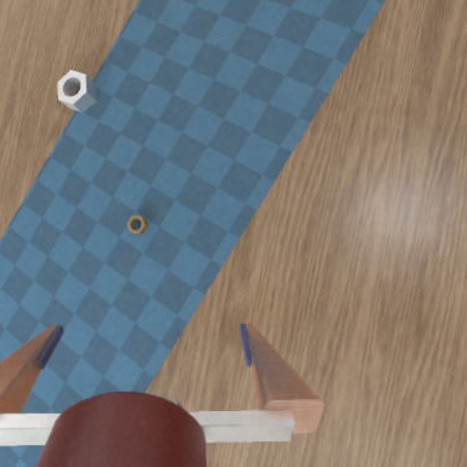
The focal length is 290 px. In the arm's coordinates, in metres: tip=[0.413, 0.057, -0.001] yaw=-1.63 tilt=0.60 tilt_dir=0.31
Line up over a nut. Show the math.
Nut: pixel (134, 220)
Where the gripper would land if it went straight down: (195, 302)
Error right in the image ≈ -0.058 m
Error up in the image ≈ 0.075 m
Image right, in the arm's axes = (cos(yaw), sin(yaw)) = (cos(-1.63), sin(-1.63)) = (-0.059, -0.998)
Image up, in the arm's axes = (-sin(yaw), cos(yaw)) = (0.998, -0.059)
Move = error right × image right + error up × image up = -0.058 × (-0.059, -0.998) + 0.075 × (0.998, -0.059) = (0.078, 0.053) m
New position = tip + move = (0.413, 0.057) + (0.078, 0.053) = (0.491, 0.110) m
Distance to move = √(0.078² + 0.053²) = 0.094 m
Lined up before moving (within 0.02 m)? 0.094 ≥ 0.02, so no
